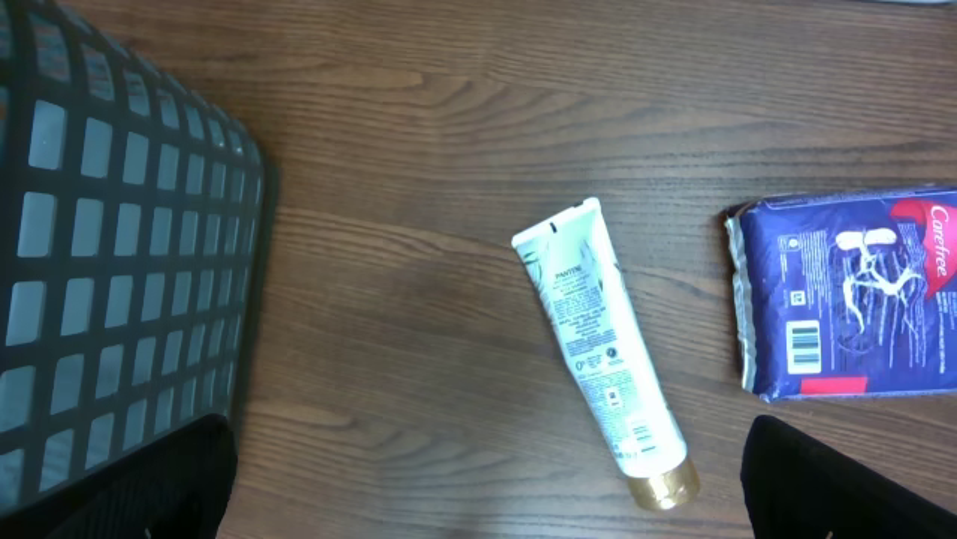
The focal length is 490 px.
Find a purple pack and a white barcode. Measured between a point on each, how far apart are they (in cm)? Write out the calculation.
Purple pack: at (845, 256), depth ≈ 29.0 cm
White barcode: at (802, 330), depth ≈ 29.8 cm
Difference across the image ≈ 5.0 cm
Depth difference = 29.8 - 29.0 = 0.8 cm
Total distance = sqrt(difference across the image^2 + depth difference^2) = sqrt(5.0^2 + 0.8^2) = 5.1 cm
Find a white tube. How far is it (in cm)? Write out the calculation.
Position in the image: (562, 247)
Edges: (553, 218), (682, 501)
Size in the image = sqrt((682 - 553)^2 + (501 - 218)^2) = 311 px
Actual size ≈ 21.2 cm
Distance = focal length * actual size / size in the image = 490 * 21.2 / 311 = 33.4 cm
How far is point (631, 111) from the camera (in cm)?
36.4
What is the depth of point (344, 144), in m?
0.40
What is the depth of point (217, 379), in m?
0.35
